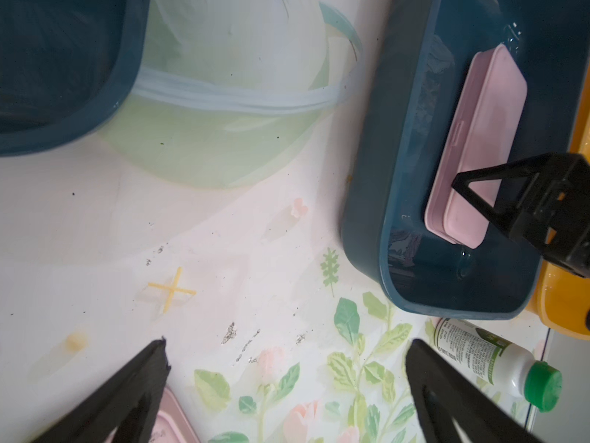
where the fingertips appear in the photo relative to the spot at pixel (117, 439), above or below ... above
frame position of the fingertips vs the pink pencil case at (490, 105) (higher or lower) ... lower
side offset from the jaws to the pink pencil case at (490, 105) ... right by 8.5 inches
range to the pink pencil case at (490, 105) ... 10.5 inches
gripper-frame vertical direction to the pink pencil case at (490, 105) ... up
